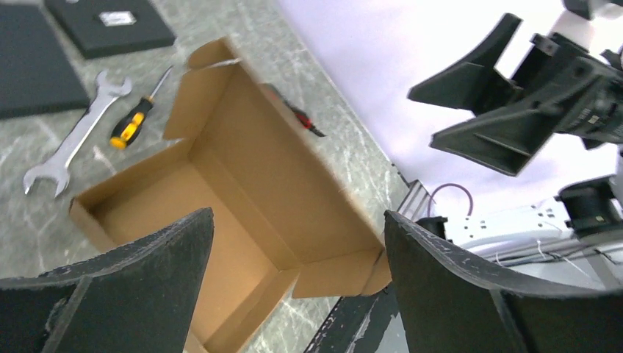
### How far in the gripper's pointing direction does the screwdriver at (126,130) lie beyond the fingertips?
24.9 cm

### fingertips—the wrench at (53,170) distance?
39.6 cm

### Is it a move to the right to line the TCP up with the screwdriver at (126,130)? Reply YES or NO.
NO

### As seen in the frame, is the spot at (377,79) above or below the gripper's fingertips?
above

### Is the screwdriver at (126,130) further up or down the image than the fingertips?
up

